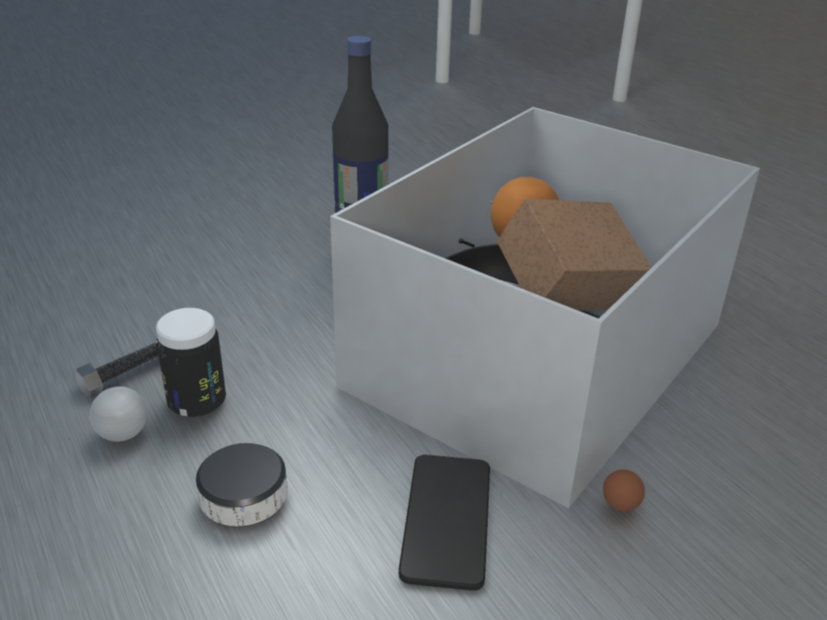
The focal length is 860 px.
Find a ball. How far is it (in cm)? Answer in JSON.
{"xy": [118, 413], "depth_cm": 86.6}
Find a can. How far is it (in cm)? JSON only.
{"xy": [241, 484], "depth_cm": 80.4}
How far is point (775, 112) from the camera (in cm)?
174.9
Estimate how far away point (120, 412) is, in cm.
86.7
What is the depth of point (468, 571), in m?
0.758
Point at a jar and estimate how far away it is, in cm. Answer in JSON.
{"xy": [191, 362], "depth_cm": 88.7}
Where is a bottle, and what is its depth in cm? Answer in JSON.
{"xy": [358, 132], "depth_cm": 111.9}
